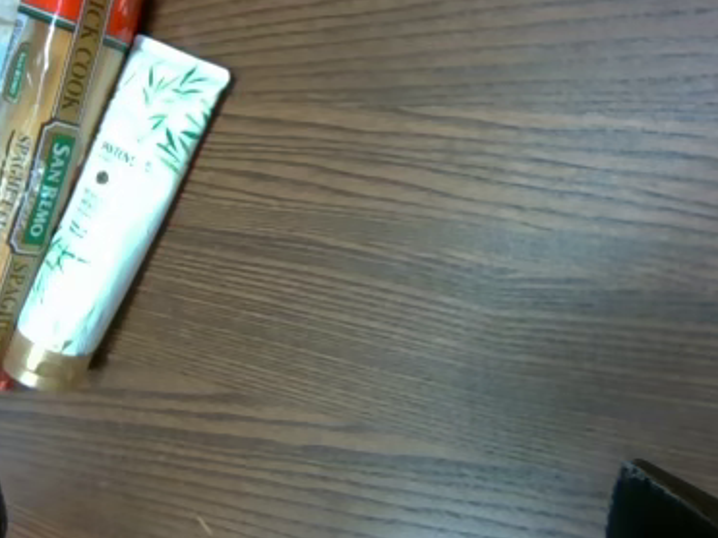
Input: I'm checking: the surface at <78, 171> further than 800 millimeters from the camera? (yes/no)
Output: No
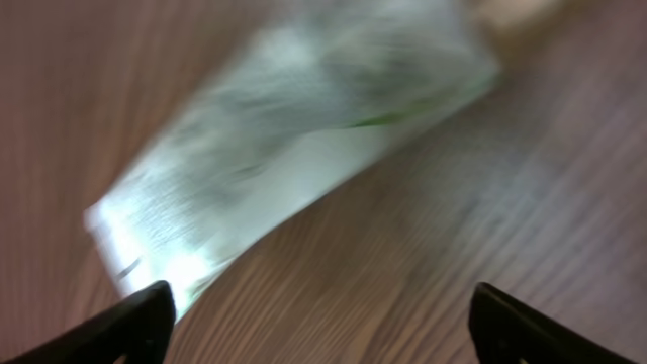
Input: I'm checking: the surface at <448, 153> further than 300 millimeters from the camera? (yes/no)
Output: No
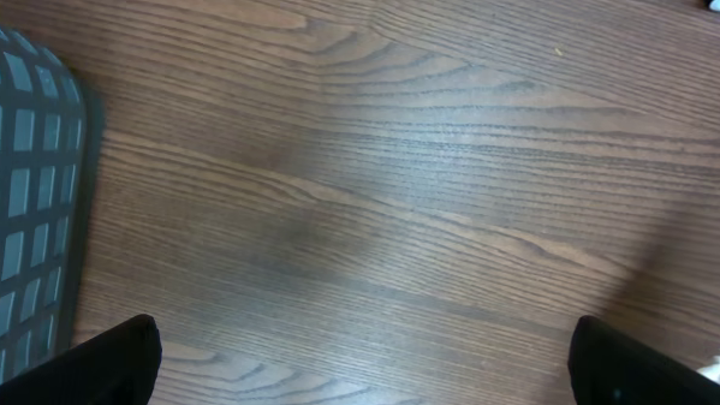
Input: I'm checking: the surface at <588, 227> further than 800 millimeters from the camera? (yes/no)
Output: No
